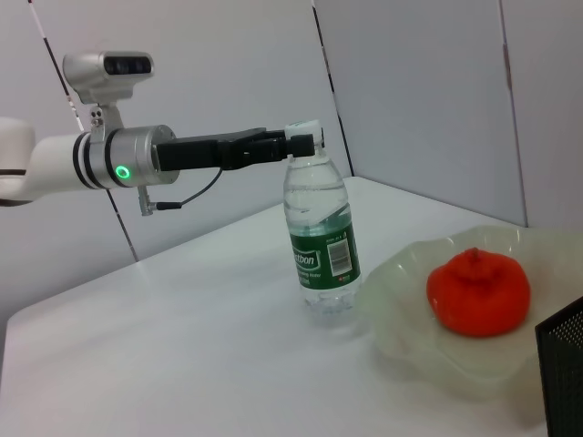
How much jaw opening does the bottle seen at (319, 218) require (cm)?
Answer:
5.9 centimetres
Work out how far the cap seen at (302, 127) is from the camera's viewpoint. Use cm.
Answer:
48.2 centimetres
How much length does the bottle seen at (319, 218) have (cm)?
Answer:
18.2 centimetres
